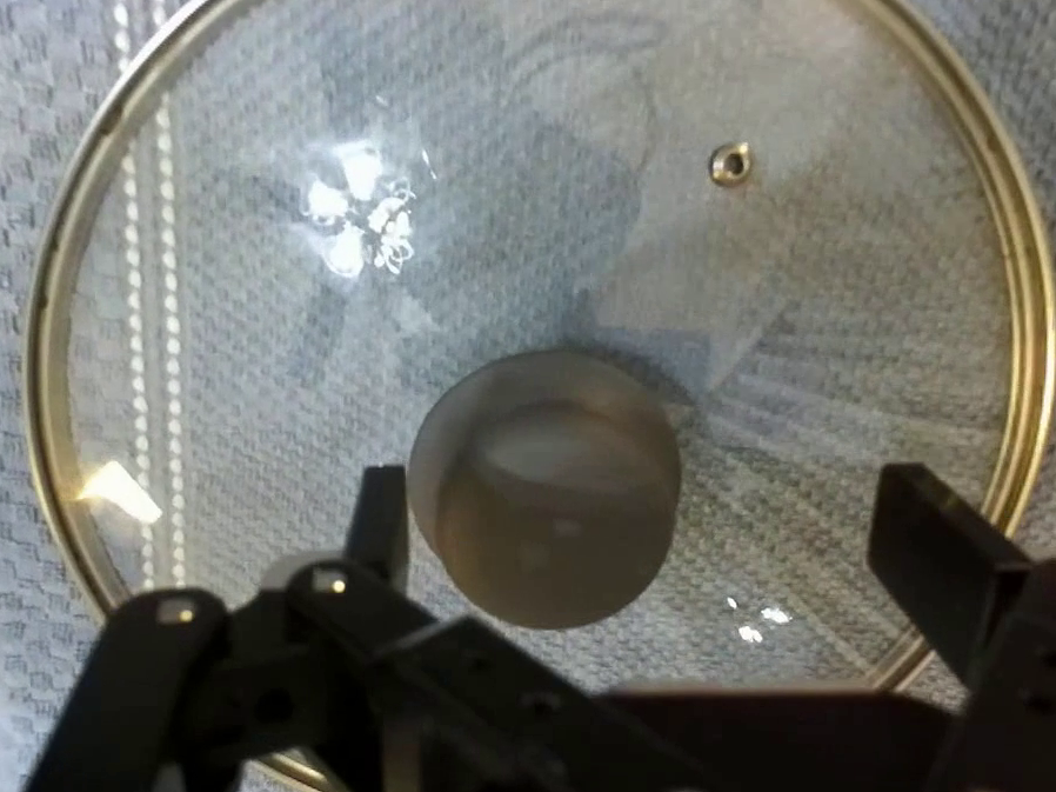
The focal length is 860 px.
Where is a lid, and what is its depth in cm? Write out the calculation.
Location: (412, 182)
Edges: (31, 339), (1054, 339)
Apparent span = 1054 − 31 = 1023 px
Physical span ≈ 26.3 cm
Depth = focal length × physical span ÷ apparent span = 860 × 26.3 ÷ 1023 = 22.1 cm
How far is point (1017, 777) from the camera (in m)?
0.074
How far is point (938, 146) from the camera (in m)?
0.209
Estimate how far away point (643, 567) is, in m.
0.186
